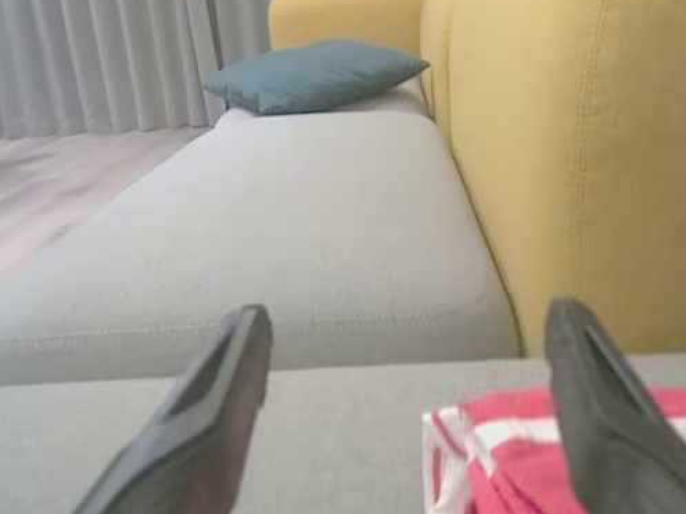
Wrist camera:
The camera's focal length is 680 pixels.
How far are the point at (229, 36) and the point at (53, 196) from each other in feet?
5.1
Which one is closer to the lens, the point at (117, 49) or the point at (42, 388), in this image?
point at (42, 388)
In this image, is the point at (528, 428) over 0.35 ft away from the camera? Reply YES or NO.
YES
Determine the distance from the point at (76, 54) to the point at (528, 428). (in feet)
13.2
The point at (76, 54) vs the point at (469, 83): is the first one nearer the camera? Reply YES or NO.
NO
